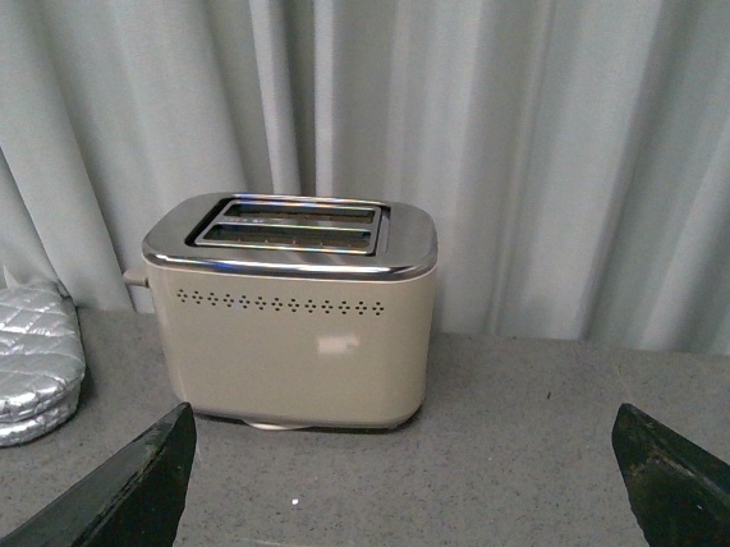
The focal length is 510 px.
* **the toaster located at <290, 311> span across:** 234 mm.
* **the toaster located at <290, 311> z-depth:** 406 mm.
